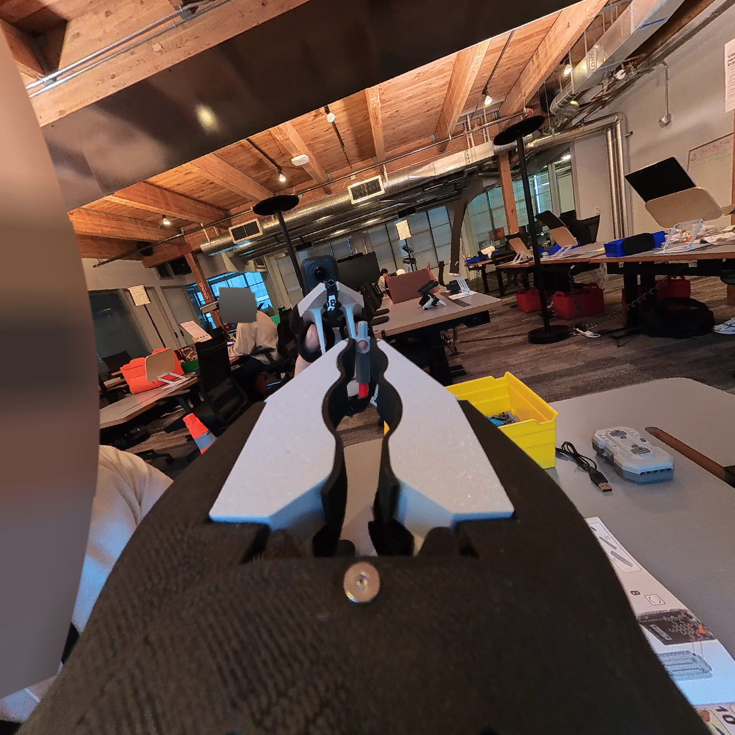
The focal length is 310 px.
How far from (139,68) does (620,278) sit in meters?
6.130

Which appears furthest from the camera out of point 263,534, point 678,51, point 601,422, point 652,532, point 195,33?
point 678,51

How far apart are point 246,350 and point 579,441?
11.010 feet

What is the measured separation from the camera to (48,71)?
2421 millimetres

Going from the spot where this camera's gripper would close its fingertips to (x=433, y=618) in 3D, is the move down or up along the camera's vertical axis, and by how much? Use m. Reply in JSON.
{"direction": "down", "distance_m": 0.051}

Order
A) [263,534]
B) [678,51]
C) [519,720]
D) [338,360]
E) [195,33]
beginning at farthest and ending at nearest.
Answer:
[678,51] > [195,33] > [338,360] > [263,534] > [519,720]

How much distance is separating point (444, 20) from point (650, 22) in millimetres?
2620

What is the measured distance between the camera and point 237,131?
2493 millimetres

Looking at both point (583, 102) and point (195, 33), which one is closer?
point (195, 33)

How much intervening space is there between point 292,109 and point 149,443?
136.91 inches

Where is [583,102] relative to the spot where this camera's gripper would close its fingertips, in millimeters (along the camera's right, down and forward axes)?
(3491, -4269, 4835)

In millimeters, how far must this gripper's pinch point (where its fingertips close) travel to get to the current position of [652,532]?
453

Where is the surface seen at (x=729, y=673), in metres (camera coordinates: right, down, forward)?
(0.279, 0.237, 0.238)

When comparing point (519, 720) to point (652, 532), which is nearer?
point (519, 720)

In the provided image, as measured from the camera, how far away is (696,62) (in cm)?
417.3

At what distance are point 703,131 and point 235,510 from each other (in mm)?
7166

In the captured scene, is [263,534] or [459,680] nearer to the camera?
[459,680]

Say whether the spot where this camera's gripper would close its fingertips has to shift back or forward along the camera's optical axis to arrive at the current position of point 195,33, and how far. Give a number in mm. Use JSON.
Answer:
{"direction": "forward", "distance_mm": 2100}

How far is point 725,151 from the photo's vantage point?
4.124 m

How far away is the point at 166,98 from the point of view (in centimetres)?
243.7

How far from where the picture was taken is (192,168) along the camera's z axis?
4168mm

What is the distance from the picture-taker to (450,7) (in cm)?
209.2

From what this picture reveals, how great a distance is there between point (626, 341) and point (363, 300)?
3.108 m

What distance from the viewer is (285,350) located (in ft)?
11.961

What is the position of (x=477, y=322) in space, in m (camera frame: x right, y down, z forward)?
(0.656, -0.270, 1.838)

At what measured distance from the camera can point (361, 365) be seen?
0.466ft

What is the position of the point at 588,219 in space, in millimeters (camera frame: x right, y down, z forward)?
(2926, -1961, 4088)
